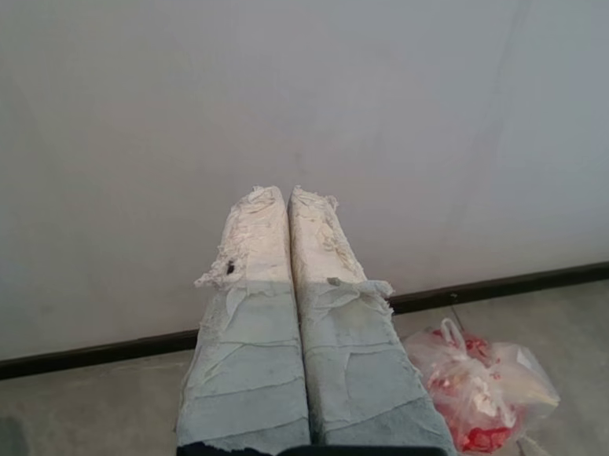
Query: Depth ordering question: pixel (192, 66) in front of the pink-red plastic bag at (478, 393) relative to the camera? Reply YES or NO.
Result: YES
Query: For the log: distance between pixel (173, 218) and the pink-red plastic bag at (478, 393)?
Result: about 0.488 m
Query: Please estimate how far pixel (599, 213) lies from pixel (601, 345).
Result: about 0.229 m
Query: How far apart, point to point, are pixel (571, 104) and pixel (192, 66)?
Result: about 0.474 m
